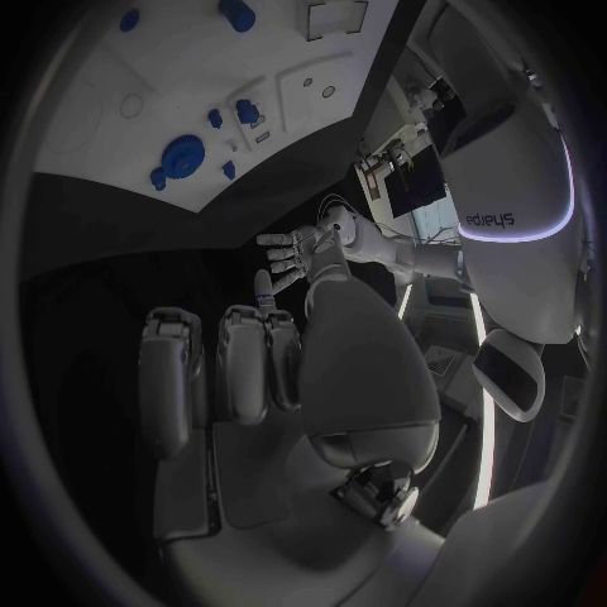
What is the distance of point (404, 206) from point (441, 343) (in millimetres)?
2076

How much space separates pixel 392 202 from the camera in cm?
135.0

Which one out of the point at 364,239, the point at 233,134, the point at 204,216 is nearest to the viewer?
the point at 233,134

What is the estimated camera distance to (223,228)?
1.584ft

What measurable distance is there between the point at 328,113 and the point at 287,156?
0.123 metres

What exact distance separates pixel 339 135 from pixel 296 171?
14.1 cm

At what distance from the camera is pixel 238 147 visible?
0.732 feet

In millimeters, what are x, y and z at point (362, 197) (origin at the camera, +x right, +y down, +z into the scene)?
(690, -916, 1644)

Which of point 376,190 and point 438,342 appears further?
point 376,190

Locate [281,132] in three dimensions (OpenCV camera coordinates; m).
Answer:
(-0.031, -0.239, 0.238)

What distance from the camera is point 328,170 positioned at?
523 mm

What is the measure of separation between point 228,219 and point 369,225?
1.377ft

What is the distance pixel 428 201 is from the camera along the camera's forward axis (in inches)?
37.78

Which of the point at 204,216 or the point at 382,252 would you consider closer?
the point at 204,216

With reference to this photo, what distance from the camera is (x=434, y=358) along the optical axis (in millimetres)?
2083

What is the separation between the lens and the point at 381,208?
2.959 metres

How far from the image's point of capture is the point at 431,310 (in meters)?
2.552

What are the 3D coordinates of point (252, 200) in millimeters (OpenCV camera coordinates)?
(-133, -235, 442)

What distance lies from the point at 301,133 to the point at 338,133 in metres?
0.119

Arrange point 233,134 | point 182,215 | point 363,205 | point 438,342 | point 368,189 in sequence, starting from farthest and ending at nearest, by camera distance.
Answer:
point 368,189
point 438,342
point 363,205
point 182,215
point 233,134

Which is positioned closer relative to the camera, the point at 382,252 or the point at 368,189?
the point at 382,252

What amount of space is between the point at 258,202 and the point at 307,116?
0.947ft

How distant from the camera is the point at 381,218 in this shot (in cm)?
294.6
